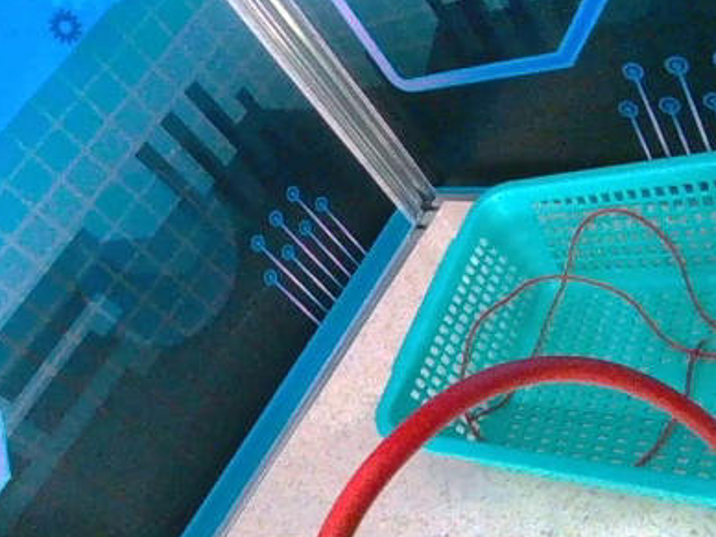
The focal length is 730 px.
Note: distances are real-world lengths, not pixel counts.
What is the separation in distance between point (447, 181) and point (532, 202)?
284mm

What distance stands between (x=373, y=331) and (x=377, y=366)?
53 millimetres

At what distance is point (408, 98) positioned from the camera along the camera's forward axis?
0.819 metres

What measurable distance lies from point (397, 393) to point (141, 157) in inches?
14.12

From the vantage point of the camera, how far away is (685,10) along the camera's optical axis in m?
0.553

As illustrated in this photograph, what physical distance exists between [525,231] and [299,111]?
0.315 metres

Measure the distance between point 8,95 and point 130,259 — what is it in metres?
0.188

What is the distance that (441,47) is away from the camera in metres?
0.722

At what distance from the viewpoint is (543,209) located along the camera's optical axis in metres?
0.639

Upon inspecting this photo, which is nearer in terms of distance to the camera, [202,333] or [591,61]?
[591,61]

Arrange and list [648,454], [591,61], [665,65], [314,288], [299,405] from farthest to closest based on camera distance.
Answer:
[314,288]
[299,405]
[591,61]
[665,65]
[648,454]

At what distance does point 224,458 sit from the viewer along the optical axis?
0.808 metres

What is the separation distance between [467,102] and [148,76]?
12.82 inches

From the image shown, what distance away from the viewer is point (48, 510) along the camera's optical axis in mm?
680

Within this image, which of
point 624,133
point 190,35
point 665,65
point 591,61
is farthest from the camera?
point 190,35

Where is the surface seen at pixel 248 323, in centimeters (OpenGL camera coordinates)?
(-12.6, -6.3, -81.4)

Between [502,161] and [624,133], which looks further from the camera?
[502,161]

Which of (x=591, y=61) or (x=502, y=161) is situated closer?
(x=591, y=61)

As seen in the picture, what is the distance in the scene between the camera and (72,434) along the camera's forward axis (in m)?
0.691

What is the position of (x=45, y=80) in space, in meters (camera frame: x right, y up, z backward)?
(-0.288, 0.173, -0.653)

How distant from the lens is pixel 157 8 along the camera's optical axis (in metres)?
0.718

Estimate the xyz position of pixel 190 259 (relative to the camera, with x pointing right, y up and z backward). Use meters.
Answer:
(-0.178, 0.010, -0.761)

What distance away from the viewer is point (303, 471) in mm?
720
